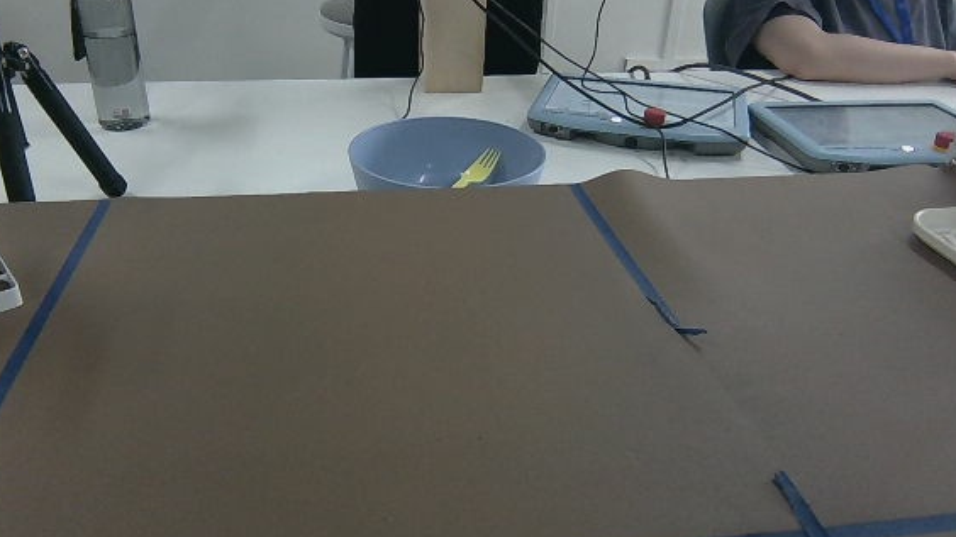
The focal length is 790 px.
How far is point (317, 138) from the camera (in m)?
1.067
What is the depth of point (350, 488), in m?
0.378
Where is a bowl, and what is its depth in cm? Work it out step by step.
Position in the image: (407, 153)
Endpoints: (349, 154), (543, 149)
Size in pixels = sqrt((543 - 349)**2 + (154 - 149)**2) = 194 px
Physical size ~ 19.4 cm
Distance from the camera = focal length * physical size / size in pixels = 790 * 19.4 / 194 = 79.0 cm
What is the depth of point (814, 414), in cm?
43.3
